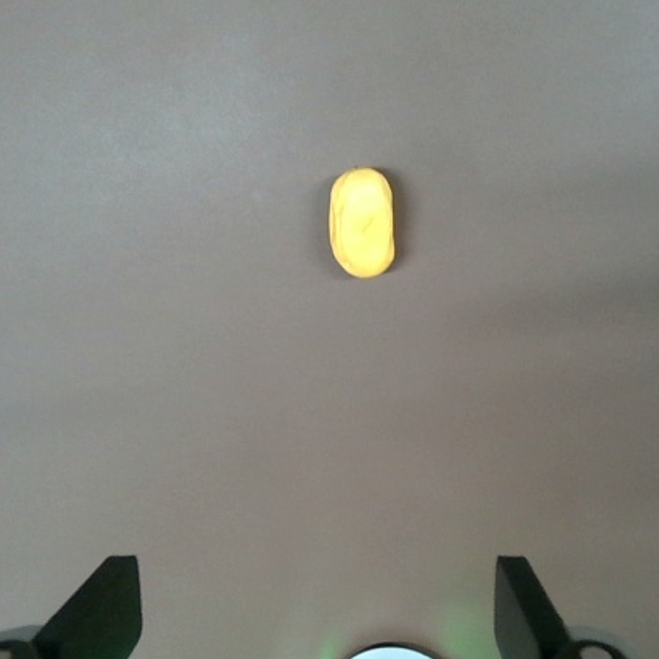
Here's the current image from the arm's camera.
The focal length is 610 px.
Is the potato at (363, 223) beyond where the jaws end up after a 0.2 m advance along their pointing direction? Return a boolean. True
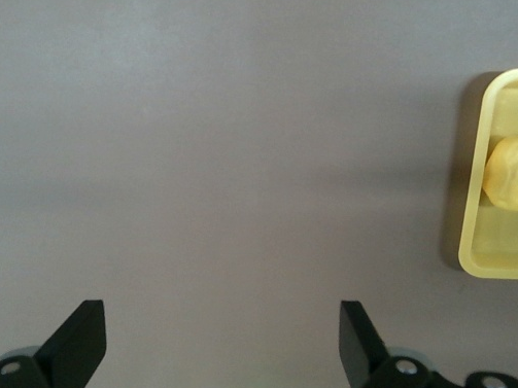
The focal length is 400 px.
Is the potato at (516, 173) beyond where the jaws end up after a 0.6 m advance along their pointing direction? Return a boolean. False
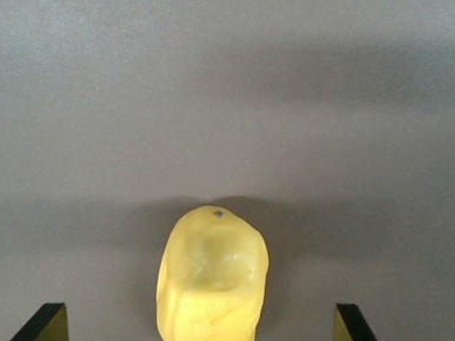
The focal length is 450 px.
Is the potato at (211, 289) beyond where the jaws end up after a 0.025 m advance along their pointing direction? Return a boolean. True
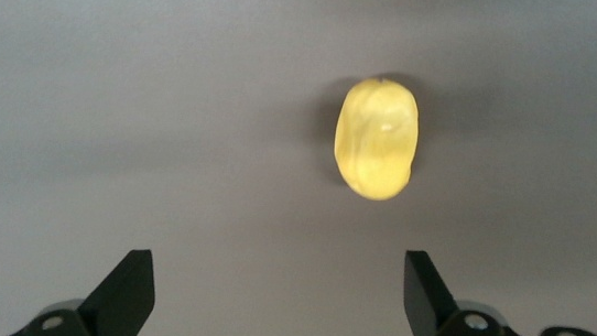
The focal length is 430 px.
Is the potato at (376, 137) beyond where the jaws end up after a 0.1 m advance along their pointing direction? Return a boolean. True
